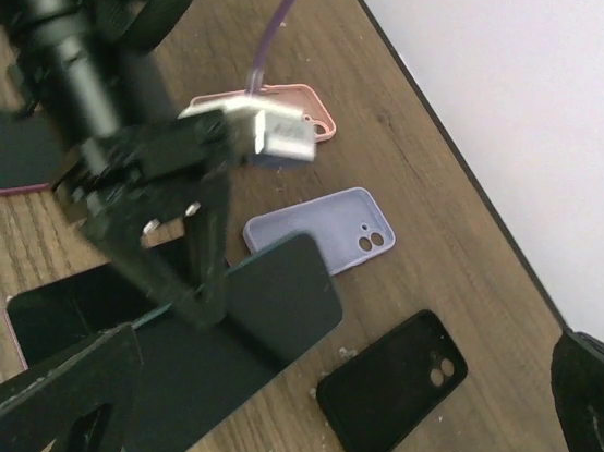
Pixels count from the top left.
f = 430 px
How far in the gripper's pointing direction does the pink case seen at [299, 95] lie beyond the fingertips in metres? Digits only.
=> 0.434
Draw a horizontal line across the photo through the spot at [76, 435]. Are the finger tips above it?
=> yes
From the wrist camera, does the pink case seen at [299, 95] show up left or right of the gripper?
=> left
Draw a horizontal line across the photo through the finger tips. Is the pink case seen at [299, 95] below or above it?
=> above
